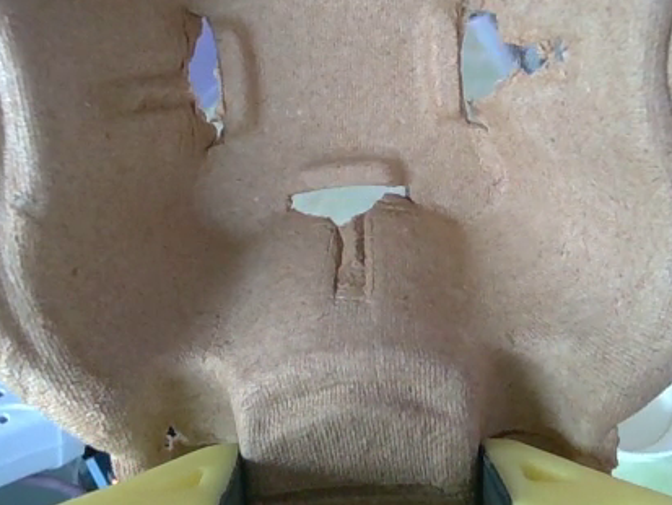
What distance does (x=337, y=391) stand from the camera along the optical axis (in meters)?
0.084

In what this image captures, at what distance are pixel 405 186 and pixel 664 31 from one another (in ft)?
0.168

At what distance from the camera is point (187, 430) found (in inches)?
3.76

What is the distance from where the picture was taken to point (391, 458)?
0.084 metres

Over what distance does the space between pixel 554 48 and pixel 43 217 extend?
7.3 centimetres

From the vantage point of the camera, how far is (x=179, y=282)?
0.101 metres

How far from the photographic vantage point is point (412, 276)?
0.096 meters

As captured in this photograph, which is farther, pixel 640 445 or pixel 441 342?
pixel 640 445

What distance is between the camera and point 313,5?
0.352 ft

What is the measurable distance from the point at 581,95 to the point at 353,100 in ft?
0.137

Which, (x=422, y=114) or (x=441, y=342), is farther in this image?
(x=422, y=114)

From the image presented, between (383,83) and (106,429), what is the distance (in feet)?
0.233

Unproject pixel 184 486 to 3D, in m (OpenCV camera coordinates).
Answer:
(-0.019, 0.029, 0.080)

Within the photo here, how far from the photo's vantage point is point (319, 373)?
85 mm

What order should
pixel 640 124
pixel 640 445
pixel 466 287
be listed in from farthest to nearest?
1. pixel 640 445
2. pixel 466 287
3. pixel 640 124

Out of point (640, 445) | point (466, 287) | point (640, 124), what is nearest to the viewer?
point (640, 124)

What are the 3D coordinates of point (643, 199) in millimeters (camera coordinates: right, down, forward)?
(39, -7, 79)

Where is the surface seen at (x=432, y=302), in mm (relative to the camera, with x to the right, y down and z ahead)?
(14, 7, 93)

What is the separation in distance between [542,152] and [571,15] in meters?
0.020

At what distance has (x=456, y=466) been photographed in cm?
8.4

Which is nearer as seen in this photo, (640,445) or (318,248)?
(318,248)

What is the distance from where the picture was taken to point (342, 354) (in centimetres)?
8.5

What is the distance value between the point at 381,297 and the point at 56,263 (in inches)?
1.76
